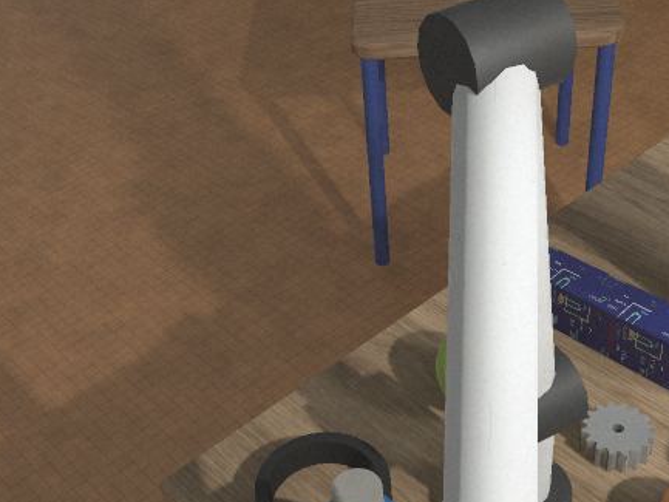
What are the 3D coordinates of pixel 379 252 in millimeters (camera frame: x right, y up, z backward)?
(84, -3, -1967)

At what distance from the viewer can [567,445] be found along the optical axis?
755 mm

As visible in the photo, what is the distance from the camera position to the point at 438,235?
6.711 ft

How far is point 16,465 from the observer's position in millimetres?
1664

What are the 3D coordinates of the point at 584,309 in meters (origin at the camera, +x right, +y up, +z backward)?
(0.192, -0.045, -0.813)

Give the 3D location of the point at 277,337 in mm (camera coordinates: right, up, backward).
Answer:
(-101, -153, -1853)

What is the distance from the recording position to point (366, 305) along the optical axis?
1.902 m

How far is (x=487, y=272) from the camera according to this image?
47.4 cm

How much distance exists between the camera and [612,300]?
0.804m

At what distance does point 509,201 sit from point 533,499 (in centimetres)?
13.3

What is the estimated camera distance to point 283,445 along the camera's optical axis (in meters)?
0.745

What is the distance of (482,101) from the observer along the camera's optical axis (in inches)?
19.61

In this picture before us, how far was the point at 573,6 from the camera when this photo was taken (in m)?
1.742
